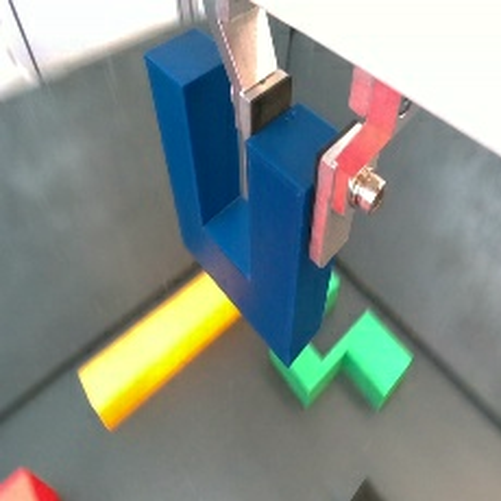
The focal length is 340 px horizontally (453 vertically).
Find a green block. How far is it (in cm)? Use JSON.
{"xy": [373, 358], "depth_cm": 34.7}
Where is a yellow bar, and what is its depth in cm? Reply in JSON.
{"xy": [120, 377], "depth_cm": 32.4}
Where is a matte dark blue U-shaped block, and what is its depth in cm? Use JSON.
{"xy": [255, 249], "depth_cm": 16.6}
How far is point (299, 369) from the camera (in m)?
0.340
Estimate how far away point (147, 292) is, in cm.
40.8
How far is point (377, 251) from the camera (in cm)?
41.2
